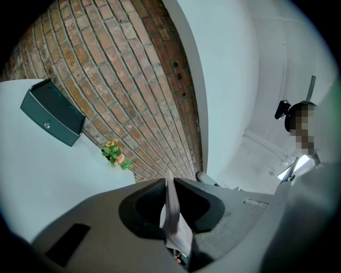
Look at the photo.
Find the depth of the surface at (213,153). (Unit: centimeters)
96.0 cm

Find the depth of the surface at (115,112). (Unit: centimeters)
36.0 cm

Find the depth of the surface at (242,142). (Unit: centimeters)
206.2 cm

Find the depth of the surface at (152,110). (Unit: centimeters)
45.8 cm

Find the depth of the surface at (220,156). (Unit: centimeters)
120.0 cm

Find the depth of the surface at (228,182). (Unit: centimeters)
242.9 cm

